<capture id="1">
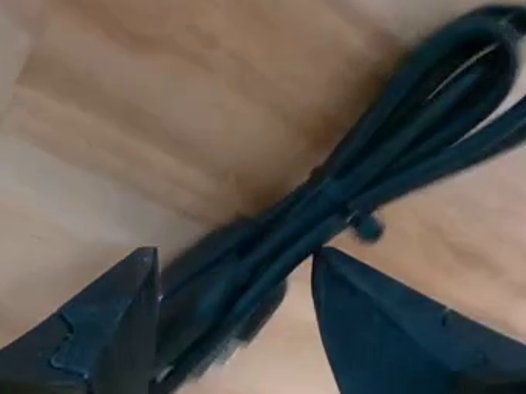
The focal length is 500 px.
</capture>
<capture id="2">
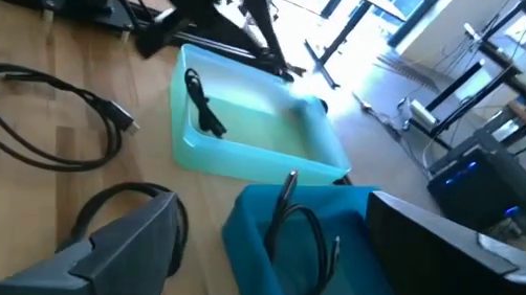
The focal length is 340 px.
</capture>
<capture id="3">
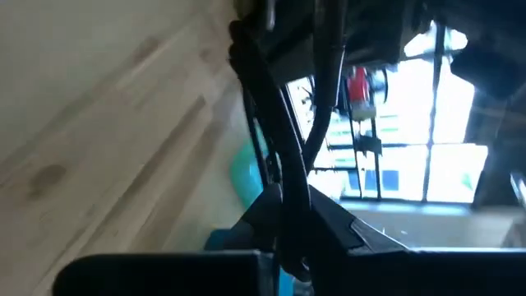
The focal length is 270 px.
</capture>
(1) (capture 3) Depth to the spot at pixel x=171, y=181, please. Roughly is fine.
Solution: 35 cm
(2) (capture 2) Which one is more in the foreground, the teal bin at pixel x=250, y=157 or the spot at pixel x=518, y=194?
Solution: the teal bin at pixel x=250, y=157
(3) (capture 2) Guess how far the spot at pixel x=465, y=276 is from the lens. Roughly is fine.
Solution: 7 cm
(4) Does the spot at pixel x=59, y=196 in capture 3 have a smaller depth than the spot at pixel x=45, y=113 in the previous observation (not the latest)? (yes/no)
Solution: yes
